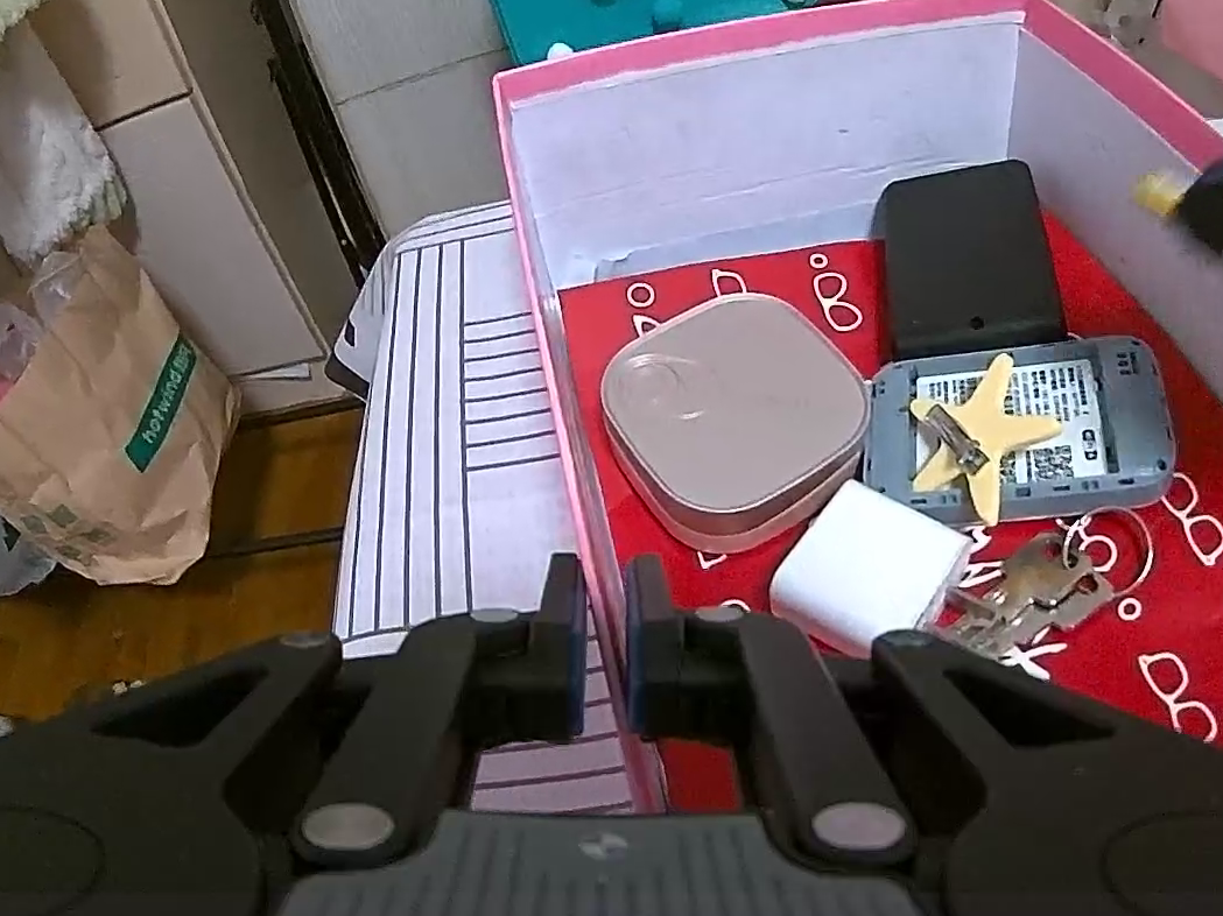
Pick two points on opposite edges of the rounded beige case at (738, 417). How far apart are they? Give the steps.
True size ≈ 7.6 cm
Edge pixels: (632, 482), (843, 355)
Size in the image = √((843 - 632)² + (482 - 355)²) = 246 px
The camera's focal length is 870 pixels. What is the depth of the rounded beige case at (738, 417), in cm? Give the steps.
Depth = focal length × true size / size in the image = 870 × 7.6 / 246 = 26.9 cm
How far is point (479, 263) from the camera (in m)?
0.39
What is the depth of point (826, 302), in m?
0.31
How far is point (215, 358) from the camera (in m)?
1.19
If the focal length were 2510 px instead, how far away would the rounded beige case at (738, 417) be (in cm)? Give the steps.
Depth = focal length × true size / size in the image = 2510 × 7.6 / 246 = 77.5 cm
